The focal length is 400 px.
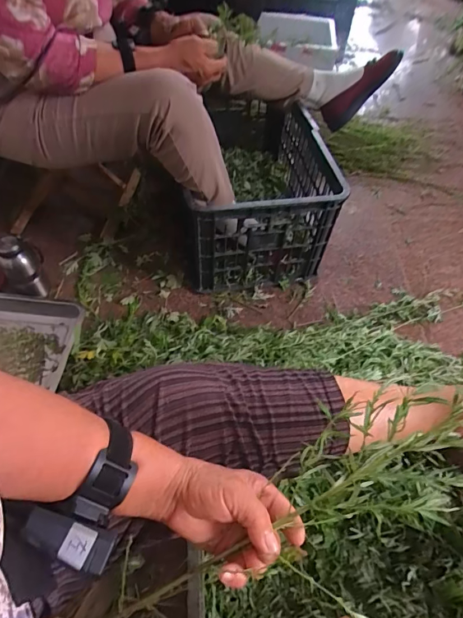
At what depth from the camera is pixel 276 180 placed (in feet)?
3.688

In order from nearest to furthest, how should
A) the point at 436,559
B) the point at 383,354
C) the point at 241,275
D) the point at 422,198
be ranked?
the point at 436,559
the point at 383,354
the point at 241,275
the point at 422,198

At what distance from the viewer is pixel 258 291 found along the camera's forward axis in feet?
3.211

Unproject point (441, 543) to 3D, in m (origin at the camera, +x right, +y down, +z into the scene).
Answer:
(0.314, 0.349, 0.590)

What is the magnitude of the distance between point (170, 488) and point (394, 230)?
3.339ft

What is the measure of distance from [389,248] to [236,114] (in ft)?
1.834

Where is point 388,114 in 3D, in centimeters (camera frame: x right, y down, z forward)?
(57.5, -71.5, 145.3)

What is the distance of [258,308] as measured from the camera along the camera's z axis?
964mm

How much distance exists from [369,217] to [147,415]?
987mm

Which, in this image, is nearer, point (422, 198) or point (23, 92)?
point (23, 92)

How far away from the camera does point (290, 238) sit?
2.882 ft

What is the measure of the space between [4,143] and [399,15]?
2.056 m

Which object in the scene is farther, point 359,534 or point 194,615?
point 359,534

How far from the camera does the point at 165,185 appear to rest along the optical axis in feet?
3.951

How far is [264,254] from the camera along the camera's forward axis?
92.0 centimetres

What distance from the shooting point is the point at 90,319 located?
92.9 centimetres

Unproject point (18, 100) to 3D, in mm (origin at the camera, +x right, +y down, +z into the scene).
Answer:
(-368, -361, 684)

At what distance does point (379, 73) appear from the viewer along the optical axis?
3.196 ft

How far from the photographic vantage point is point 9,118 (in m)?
0.732

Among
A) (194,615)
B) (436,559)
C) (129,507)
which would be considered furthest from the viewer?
(436,559)

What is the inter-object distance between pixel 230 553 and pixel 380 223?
1022 mm

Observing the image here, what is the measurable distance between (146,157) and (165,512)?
1059 millimetres

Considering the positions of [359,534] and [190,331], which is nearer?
[359,534]
